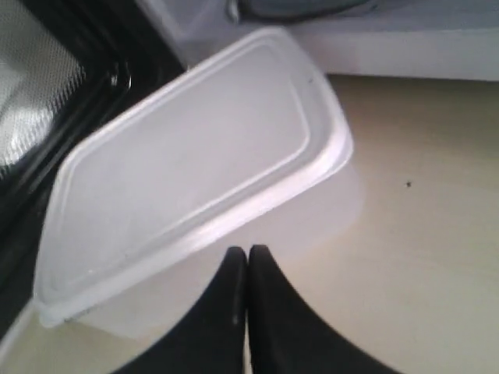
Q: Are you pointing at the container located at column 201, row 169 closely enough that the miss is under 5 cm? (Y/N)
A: Y.
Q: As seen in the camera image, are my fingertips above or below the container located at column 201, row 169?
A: Below.
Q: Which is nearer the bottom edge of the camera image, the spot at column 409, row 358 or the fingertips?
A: The spot at column 409, row 358.
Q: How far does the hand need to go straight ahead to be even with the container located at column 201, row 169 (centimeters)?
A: 8.4 cm forward.
